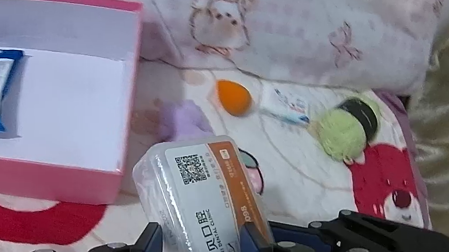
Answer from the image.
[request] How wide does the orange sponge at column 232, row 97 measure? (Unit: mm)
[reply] ~41 mm.
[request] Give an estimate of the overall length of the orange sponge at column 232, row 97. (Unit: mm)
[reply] ~64 mm.
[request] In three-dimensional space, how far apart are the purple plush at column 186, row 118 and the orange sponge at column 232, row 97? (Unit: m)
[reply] ~0.08 m.
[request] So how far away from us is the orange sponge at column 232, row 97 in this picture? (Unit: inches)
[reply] ~18 in.
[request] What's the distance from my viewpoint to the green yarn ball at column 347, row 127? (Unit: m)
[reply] ~0.48 m.
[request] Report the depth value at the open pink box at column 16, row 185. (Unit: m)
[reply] ~0.32 m.
